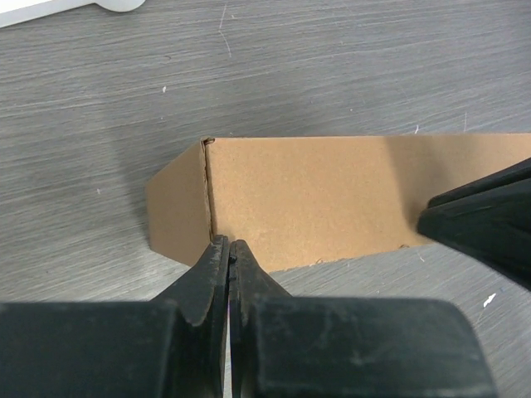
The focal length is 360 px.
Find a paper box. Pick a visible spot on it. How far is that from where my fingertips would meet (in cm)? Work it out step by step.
Where the fingertips would meet: at (226, 244), depth ≈ 14.9 cm
Paper box: at (346, 195), depth ≈ 17.5 cm
Forward = object depth - fingertip depth = 17.5 - 14.9 = 2.6 cm
Right of the fingertips ≈ 5.8 cm
Down from the fingertips ≈ -2.1 cm
Distance = √(forward² + right² + down²) = √(2.6² + 5.8² + (-2.1)²) = 6.7 cm
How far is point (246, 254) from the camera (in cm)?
12.0
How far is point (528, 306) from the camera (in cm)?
49.9
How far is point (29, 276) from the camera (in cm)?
28.3
